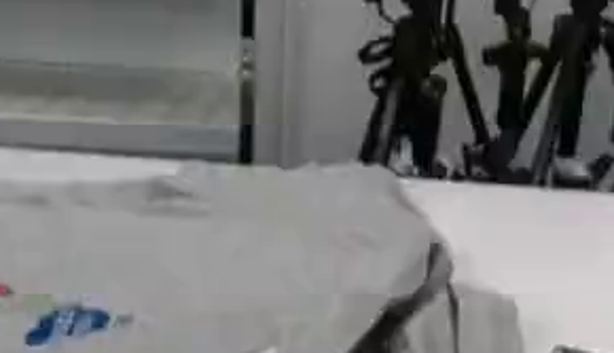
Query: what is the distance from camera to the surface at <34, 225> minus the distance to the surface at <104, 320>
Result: 109 millimeters
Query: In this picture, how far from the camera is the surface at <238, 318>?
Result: 356 millimeters
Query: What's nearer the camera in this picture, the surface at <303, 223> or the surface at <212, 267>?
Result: the surface at <212, 267>
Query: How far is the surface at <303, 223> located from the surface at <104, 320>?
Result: 162 millimeters
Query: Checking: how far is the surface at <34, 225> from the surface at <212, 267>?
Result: 127 millimeters
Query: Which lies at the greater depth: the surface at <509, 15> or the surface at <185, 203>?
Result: the surface at <509, 15>
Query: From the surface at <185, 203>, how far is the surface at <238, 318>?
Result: 170 millimeters
